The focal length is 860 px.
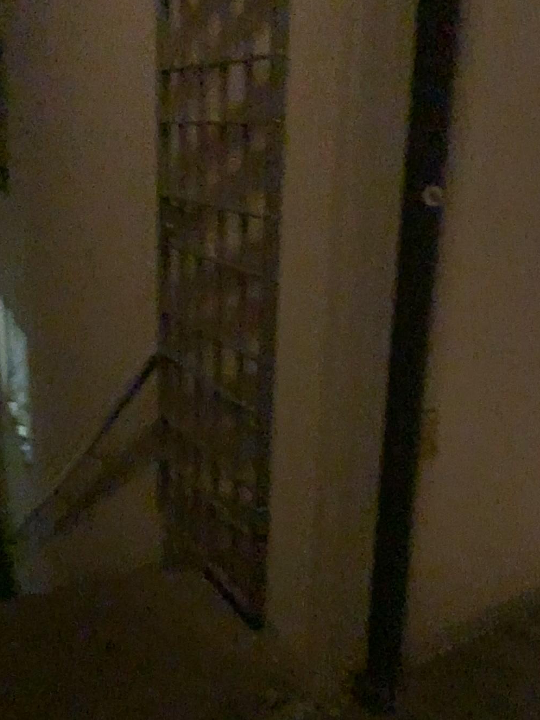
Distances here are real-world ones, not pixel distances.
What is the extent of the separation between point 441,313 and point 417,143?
0.37m

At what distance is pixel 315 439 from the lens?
6.88 feet

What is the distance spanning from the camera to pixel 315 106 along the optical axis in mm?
1996

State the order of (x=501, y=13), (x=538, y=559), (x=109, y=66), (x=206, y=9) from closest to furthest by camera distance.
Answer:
(x=501, y=13) < (x=538, y=559) < (x=206, y=9) < (x=109, y=66)

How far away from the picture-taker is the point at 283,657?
224cm

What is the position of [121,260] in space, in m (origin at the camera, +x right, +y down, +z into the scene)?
(-0.69, -0.46, 4.05)

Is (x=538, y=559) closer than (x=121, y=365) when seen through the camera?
Yes

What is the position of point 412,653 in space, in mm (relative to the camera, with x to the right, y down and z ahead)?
(383, 784, 2258)

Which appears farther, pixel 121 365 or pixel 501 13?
pixel 121 365

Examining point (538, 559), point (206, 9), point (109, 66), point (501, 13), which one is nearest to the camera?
point (501, 13)

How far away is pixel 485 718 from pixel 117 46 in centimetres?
317

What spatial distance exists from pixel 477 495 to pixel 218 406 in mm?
921

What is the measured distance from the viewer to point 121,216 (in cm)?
400

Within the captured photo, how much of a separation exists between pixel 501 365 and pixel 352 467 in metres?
0.51

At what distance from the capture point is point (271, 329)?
2.31 metres

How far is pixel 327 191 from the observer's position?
1.96m

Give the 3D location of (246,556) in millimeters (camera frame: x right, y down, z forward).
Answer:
(-70, 594, 2581)

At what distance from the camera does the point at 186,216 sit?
2.98 metres

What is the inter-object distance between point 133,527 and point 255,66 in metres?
2.55

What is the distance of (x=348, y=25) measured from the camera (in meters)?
1.78

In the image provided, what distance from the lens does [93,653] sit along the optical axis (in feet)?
7.52

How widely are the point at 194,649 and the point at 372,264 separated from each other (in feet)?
3.96
